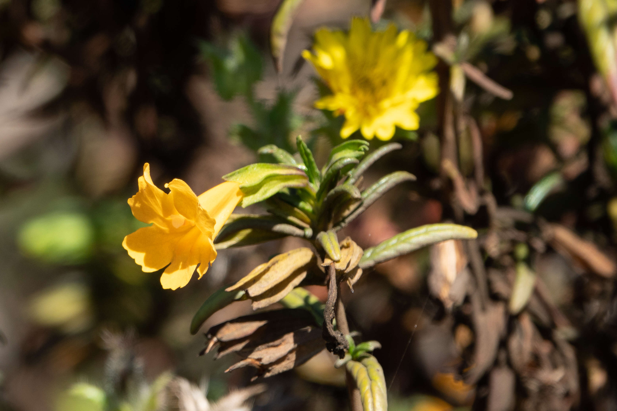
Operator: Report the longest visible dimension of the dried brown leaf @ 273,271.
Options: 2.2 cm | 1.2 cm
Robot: 2.2 cm
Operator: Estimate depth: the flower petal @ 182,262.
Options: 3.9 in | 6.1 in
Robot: 6.1 in
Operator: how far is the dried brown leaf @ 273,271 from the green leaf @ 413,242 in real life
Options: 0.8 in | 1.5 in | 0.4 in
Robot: 1.5 in
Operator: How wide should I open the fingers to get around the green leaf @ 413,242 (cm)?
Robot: 0.5 cm
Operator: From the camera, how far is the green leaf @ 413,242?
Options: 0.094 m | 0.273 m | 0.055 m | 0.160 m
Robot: 0.160 m
